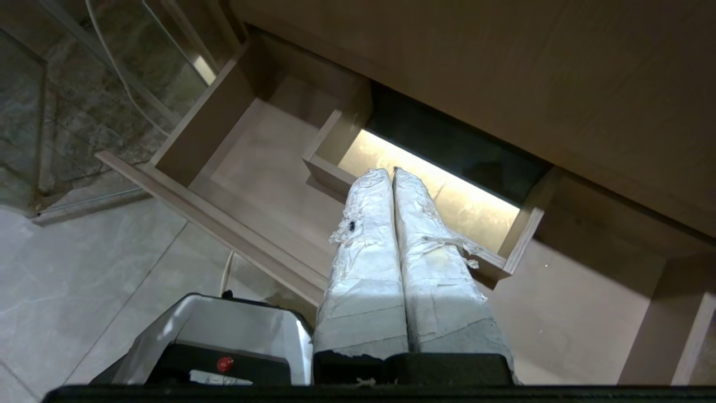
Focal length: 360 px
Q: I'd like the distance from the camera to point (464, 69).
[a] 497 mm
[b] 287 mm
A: a
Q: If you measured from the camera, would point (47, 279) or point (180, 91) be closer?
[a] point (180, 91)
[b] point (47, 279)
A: a
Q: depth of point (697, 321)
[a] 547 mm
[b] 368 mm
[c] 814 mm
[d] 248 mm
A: a
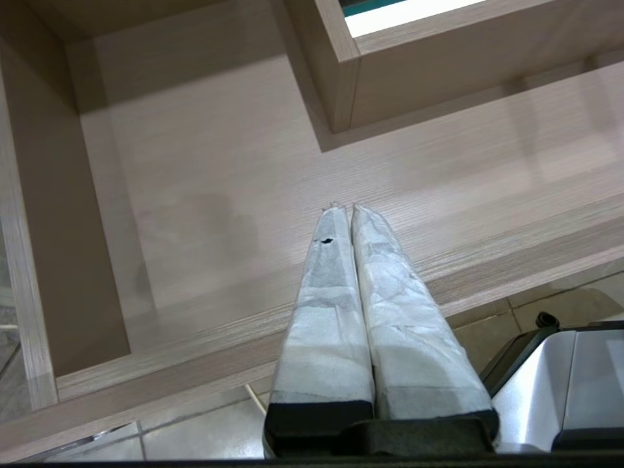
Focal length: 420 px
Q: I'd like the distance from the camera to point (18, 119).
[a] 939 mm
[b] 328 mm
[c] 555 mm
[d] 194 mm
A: b
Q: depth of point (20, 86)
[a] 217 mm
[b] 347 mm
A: b
